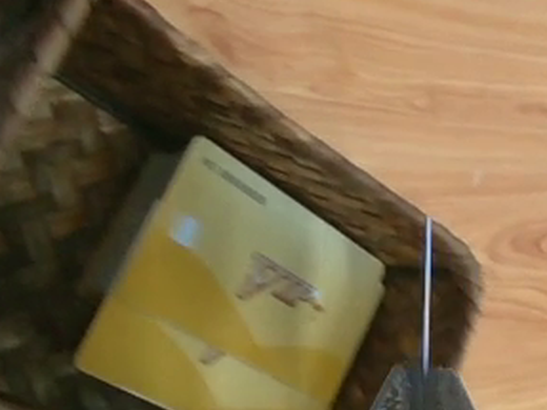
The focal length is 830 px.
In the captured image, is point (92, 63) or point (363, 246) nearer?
point (92, 63)

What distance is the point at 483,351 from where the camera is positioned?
0.380 metres

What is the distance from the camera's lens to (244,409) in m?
0.262

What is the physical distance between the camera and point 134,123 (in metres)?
0.280

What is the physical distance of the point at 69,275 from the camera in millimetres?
268

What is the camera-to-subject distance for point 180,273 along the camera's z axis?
251 mm

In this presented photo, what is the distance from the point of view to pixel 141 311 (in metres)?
0.244

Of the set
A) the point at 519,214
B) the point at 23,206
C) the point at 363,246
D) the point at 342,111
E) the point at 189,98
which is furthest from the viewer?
the point at 519,214

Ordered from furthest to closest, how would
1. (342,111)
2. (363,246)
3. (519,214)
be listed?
(519,214)
(342,111)
(363,246)

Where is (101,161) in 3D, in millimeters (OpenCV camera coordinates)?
(-52, -13, 275)

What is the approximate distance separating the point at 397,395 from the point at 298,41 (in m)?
0.221

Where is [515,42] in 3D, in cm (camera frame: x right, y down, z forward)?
(11.8, -7.9, 39.5)

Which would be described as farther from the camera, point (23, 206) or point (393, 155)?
point (393, 155)

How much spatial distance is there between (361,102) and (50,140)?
12.7 cm

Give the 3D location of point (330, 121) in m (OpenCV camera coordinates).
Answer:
(0.023, -0.033, 0.330)

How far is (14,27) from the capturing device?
0.713 ft

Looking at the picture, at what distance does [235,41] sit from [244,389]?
4.88 inches

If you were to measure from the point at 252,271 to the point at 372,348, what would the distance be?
0.185 feet

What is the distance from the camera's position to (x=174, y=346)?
0.250 meters

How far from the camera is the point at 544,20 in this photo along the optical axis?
40.9 centimetres

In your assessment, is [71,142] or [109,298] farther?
[71,142]

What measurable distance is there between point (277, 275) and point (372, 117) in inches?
3.97

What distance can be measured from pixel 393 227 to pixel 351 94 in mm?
90
